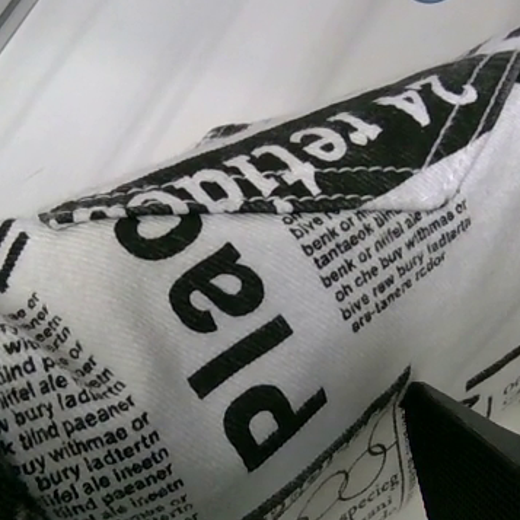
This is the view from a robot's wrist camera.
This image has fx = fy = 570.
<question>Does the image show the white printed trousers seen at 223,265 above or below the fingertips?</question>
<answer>above</answer>
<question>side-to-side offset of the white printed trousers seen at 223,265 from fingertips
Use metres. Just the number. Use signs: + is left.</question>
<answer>0.005</answer>
